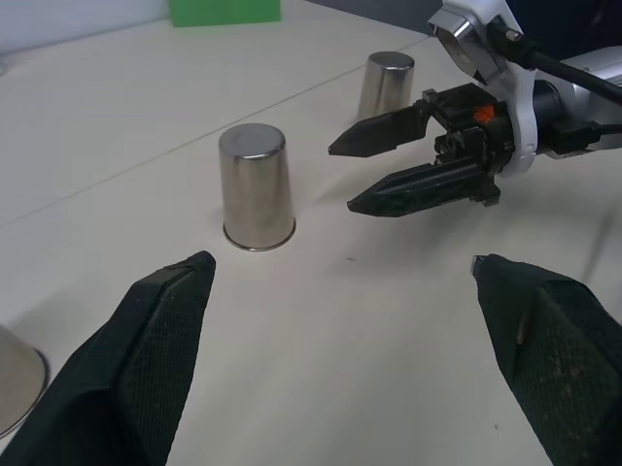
Does the camera see the spot at pixel (620,338) at a greater distance than the spot at pixel (588,64)? (yes/no) no
What's the depth of the spot at pixel (143,158) in this frame? [m] ~0.379 metres
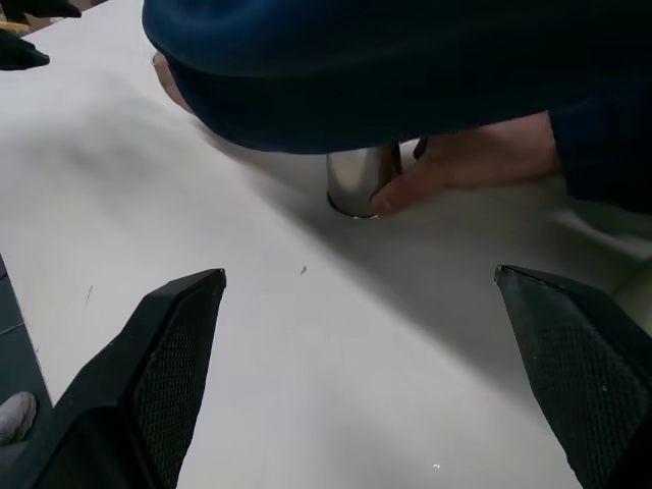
Does the camera see the spot at pixel (165,183) at a greater distance than the spot at pixel (527,162)? (yes/no) yes
What's the depth of the spot at pixel (385,187) in this frame? [m] ~0.281 metres
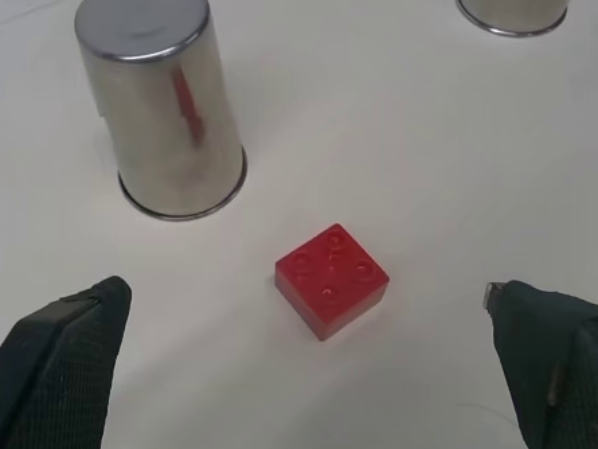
What's the depth of the spot at pixel (106,379) in this frame? [m] ~0.086 metres
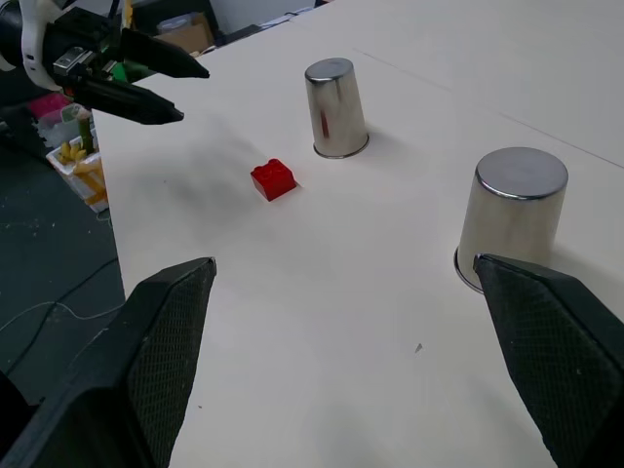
What's the depth of the spot at pixel (290,311) in this frame? [m] ~0.265 metres
